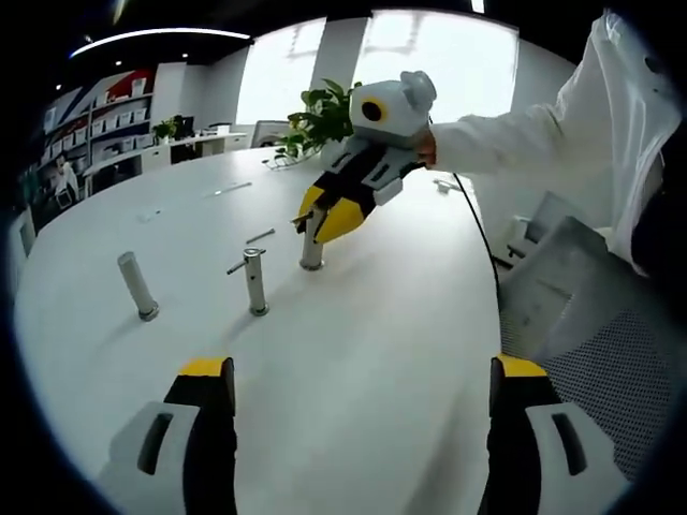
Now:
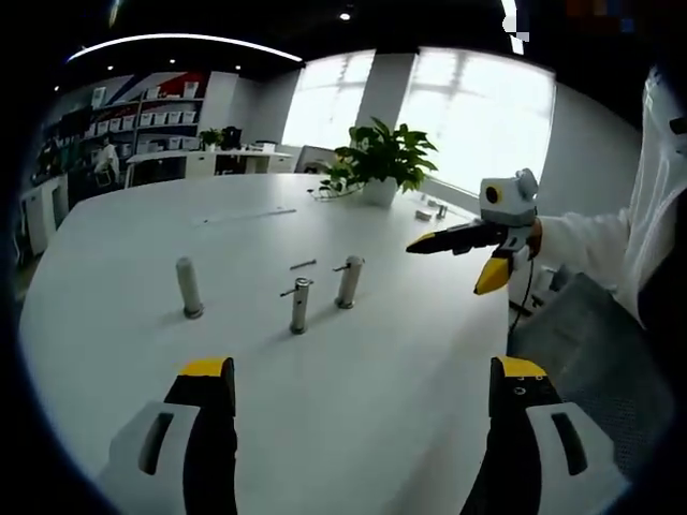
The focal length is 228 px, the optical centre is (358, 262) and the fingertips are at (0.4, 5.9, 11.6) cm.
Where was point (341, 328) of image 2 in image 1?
[310, 298]
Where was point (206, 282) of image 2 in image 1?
[159, 277]
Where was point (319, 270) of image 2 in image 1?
[278, 239]
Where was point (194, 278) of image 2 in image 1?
[140, 274]
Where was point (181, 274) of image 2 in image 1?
[127, 272]
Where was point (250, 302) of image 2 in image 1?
[205, 288]
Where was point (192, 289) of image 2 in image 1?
[140, 286]
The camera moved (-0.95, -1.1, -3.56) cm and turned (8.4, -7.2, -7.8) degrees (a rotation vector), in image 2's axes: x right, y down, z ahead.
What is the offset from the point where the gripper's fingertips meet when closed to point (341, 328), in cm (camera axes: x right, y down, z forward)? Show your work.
Same point in image 1: (310, 298)
Lens distortion: too large to triangulate
Estimated depth ~ 25.3 cm
Right of the camera ~ -1.9 cm
Down from the camera ~ 7.6 cm
From the fingertips = (right, down, depth) - fingertips = (-1.9, 7.6, 25.3) - (0.4, 5.9, 11.6) = (-2.3, 1.7, 13.7) cm
Between the fingers? no
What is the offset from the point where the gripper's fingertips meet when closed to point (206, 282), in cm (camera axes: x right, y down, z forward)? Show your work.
Same point in image 1: (159, 277)
Lens distortion: too large to triangulate
Estimated depth ~ 25.2 cm
Right of the camera ~ -20.2 cm
Down from the camera ~ 2.7 cm
From the fingertips = (right, down, depth) - fingertips = (-20.2, 2.7, 25.2) - (0.4, 5.9, 11.6) = (-20.6, -3.2, 13.6) cm
Between the fingers? no
